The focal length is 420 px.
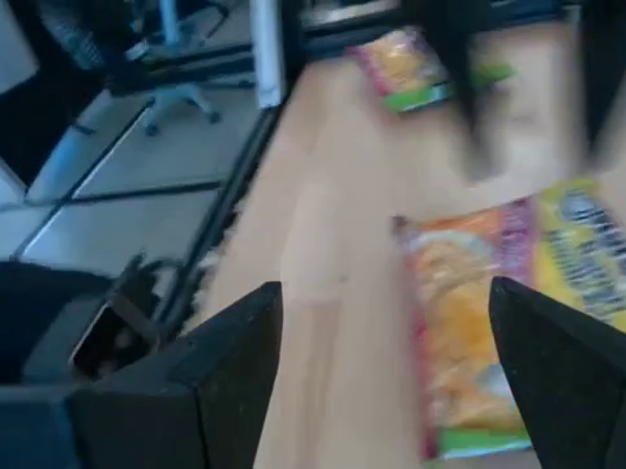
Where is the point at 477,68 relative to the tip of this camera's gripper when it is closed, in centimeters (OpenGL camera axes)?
(3.8, 7.5, -3.4)

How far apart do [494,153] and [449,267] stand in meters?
0.147

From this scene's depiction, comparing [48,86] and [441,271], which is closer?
[441,271]

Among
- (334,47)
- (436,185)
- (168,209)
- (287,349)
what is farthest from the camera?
(168,209)

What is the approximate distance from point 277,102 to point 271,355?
39.1 centimetres

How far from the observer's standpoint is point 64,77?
254.3cm

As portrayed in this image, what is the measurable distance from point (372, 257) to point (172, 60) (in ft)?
1.522

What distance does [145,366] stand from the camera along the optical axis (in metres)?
0.068

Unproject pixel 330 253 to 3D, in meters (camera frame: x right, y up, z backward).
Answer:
(0.012, -0.012, -0.274)

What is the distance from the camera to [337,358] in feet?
0.714

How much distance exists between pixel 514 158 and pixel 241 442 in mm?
279

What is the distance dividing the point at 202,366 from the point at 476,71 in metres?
0.130

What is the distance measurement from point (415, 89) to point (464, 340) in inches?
9.82

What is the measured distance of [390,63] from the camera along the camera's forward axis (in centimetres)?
38.0

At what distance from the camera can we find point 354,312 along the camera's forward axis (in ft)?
0.774

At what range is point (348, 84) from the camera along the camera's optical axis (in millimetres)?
445

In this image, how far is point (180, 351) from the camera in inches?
2.84

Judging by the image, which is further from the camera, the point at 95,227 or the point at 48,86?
the point at 48,86

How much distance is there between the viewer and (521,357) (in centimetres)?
8.7

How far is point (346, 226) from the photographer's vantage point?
28.9cm

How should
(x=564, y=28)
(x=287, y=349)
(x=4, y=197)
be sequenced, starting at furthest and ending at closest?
(x=4, y=197), (x=564, y=28), (x=287, y=349)

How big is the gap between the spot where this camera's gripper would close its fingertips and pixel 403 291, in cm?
13.4

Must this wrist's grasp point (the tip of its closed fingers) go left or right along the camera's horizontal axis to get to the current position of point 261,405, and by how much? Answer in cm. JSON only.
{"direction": "left", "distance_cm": 2.9}

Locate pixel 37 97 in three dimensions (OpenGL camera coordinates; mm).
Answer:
(-1424, 714, -2302)

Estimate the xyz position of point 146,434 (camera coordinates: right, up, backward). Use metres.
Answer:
(-0.019, -0.023, -0.050)

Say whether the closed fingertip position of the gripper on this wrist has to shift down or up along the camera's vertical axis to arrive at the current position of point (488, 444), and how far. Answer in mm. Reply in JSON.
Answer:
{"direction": "down", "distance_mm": 55}
